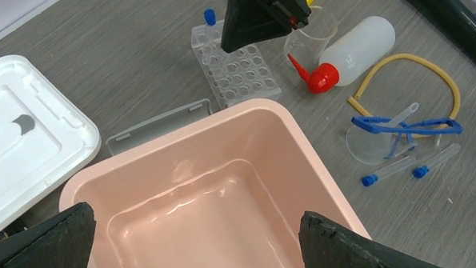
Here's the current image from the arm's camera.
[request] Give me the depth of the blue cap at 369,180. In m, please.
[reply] 0.447 m.
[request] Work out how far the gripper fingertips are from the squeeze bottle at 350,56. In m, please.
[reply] 0.410 m.
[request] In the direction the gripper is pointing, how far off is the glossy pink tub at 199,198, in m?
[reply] 0.168 m.
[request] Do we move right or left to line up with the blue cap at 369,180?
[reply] Right.
